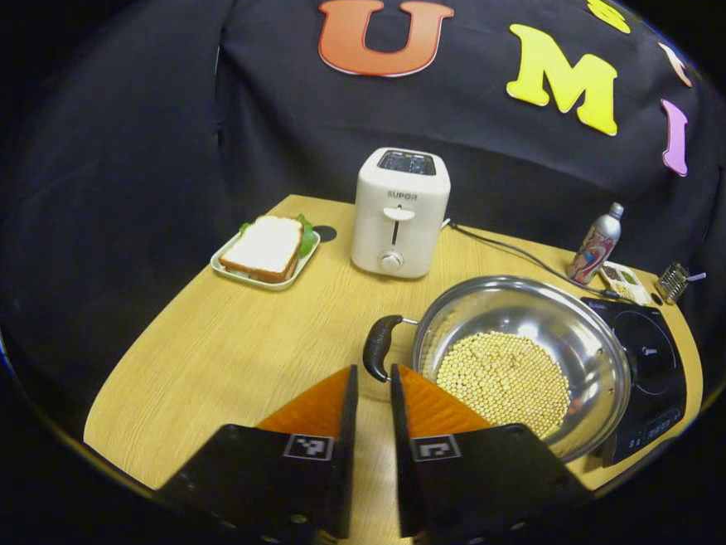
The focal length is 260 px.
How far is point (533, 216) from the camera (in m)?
0.624
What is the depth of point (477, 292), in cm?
28.4
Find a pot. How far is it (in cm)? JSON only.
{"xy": [496, 303], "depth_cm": 29.4}
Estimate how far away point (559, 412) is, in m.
0.191
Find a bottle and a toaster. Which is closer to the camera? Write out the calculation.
Bottle: pixel (602, 236), depth ≈ 35.4 cm
Toaster: pixel (404, 178), depth ≈ 31.4 cm
Depths: 31.4 < 35.4
Closer to the camera: toaster
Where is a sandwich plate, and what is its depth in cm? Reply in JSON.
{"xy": [238, 275], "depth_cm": 32.1}
